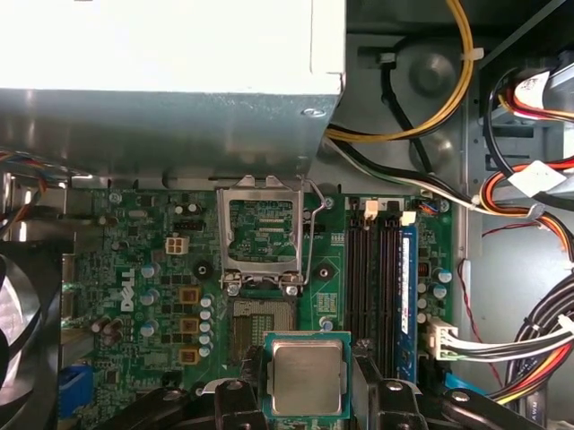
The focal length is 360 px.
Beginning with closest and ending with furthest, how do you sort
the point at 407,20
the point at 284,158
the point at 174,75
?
the point at 174,75
the point at 284,158
the point at 407,20

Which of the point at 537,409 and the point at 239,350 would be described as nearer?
the point at 537,409

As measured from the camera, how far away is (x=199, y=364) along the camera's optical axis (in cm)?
21.8

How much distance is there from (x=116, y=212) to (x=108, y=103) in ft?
0.477

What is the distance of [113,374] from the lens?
0.713 ft

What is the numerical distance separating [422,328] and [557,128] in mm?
157

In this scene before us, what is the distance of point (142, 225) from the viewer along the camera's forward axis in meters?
0.220

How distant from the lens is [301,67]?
0.264ft

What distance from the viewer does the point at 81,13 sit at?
0.080 meters

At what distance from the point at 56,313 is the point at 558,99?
0.263 meters

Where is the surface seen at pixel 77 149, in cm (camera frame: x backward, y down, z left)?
(-14.9, -3.0, 8.8)

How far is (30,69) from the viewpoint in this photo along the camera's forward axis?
8.0 cm

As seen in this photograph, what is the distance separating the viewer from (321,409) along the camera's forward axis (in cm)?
15.0

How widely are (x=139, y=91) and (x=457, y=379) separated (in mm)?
209

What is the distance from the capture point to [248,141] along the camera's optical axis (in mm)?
128

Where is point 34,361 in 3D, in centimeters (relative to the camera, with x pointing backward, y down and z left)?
(-16.4, 6.6, 11.7)

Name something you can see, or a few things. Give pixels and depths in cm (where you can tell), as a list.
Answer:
- socket (261,330)
- cpu (308,373): 14.9 cm

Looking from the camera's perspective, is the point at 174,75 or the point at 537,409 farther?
the point at 537,409
